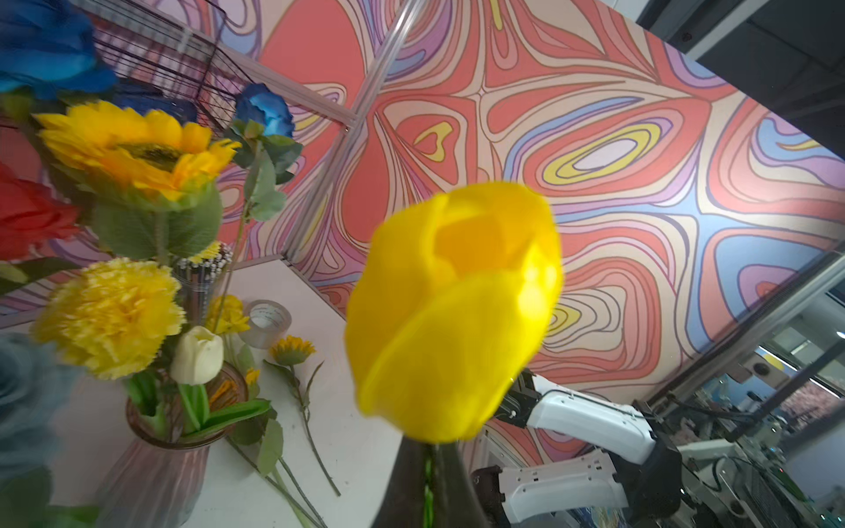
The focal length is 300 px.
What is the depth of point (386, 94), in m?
0.800
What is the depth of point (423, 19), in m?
0.740
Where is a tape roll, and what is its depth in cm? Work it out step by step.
Pixel: (265, 322)
Edges: (259, 349), (271, 300)
Apparent size = sqrt((271 - 259)**2 + (349 - 300)**2) = 50 px
Real size ~ 10.9 cm
Distance from the camera = focal length * real size / apparent size = 300 * 10.9 / 50 = 65.4 cm
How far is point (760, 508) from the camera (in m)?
0.609
